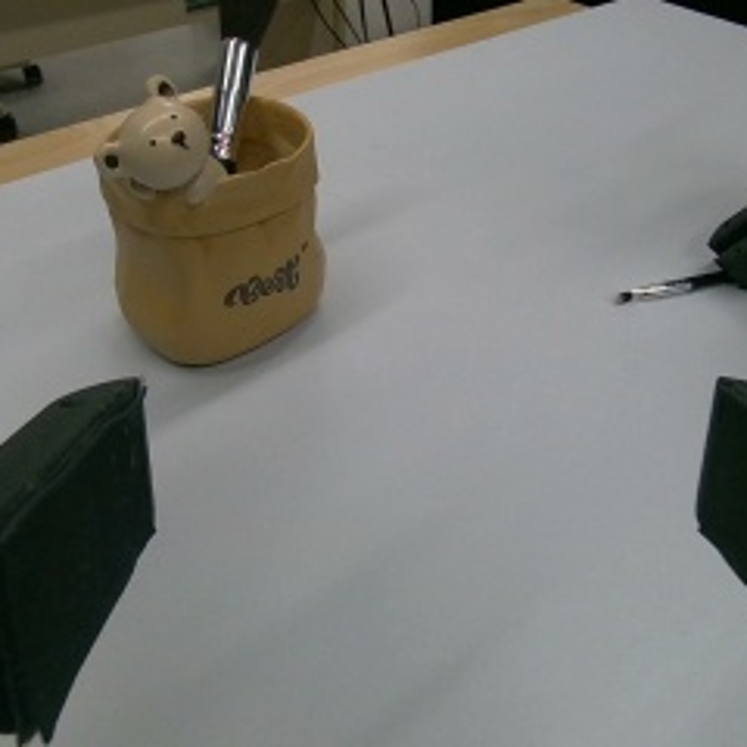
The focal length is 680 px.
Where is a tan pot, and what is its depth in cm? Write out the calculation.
Position in the image: (219, 256)
Edges: (116, 246), (313, 219)
Size in the image = sqrt((313 - 116)^2 + (246 - 219)^2) = 199 px
True size: about 7.3 cm
Distance from the camera = focal length * true size / size in the image = 680 * 7.3 / 199 = 24.9 cm
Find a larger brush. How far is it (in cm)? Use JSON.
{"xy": [231, 88], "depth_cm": 25.7}
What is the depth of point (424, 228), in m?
0.342
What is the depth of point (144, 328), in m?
0.259
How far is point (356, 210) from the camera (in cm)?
35.5
